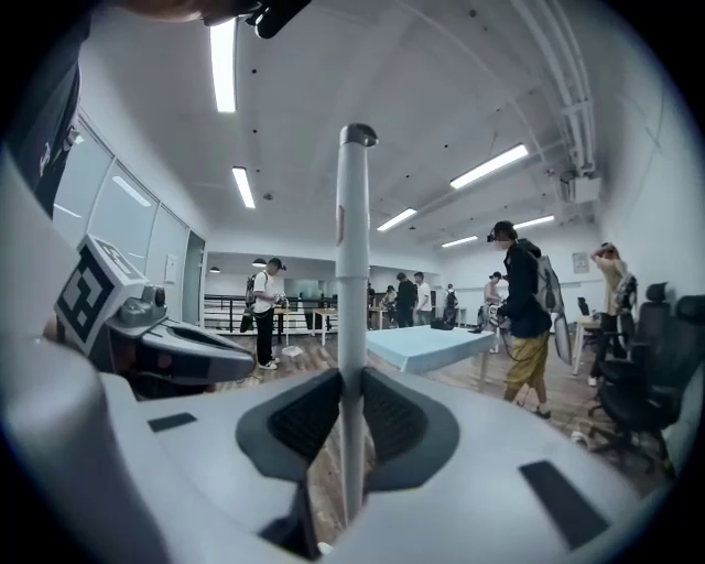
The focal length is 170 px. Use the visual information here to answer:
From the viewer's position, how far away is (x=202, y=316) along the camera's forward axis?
10.028 feet

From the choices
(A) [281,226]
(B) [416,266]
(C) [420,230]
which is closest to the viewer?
(A) [281,226]

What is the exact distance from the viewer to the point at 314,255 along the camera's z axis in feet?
14.609

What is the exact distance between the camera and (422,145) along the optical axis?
6.933ft

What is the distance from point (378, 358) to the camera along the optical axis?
2815 mm

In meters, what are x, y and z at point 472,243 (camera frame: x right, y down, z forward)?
(4.225, -1.522, 5.103)

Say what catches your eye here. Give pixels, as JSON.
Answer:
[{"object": "pole", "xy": [349, 275]}]

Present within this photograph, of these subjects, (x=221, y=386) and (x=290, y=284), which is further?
(x=290, y=284)

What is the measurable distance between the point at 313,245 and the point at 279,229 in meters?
1.020

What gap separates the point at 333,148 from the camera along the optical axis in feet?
7.762

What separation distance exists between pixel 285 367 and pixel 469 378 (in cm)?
263.8

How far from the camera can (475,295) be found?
5.048 m

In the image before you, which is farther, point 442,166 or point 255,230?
point 255,230

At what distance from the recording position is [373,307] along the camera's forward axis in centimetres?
519.8

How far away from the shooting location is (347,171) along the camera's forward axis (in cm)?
10.8

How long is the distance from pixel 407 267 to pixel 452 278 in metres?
1.981

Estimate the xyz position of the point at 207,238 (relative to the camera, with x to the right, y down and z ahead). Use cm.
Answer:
(-364.0, -120.4, 328.2)

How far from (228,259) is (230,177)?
326.9 cm
